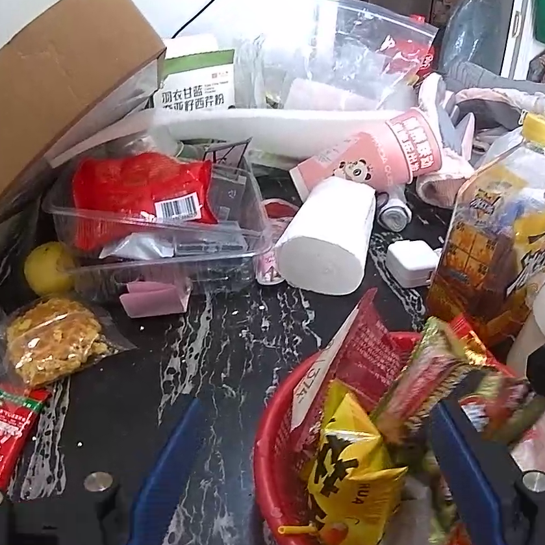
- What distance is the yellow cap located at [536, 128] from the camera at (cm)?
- ~22.8 cm
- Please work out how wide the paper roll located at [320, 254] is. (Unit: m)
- ~0.075 m
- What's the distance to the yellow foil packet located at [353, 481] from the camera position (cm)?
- ~14.6 cm
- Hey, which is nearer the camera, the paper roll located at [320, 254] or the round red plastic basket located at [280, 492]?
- the round red plastic basket
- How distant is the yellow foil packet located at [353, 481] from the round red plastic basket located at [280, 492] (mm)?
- ~49 mm
